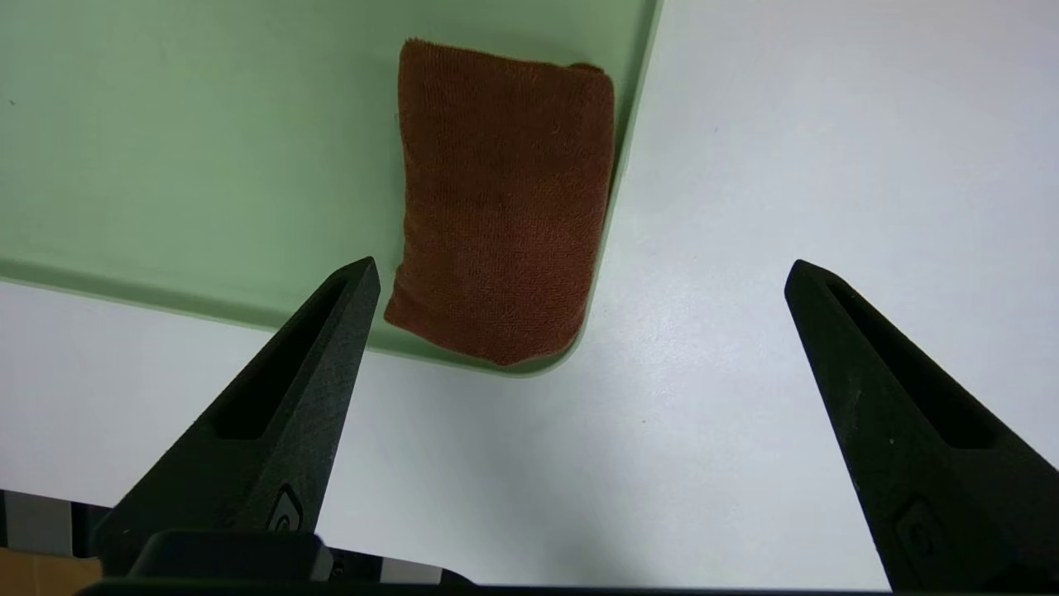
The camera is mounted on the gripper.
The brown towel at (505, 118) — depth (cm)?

about 19.6 centimetres

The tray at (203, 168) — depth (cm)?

about 26.1 centimetres

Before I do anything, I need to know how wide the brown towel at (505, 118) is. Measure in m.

about 0.082 metres

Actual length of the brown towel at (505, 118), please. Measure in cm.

about 11.7 centimetres

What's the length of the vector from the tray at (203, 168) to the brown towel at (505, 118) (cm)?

about 16.5 centimetres

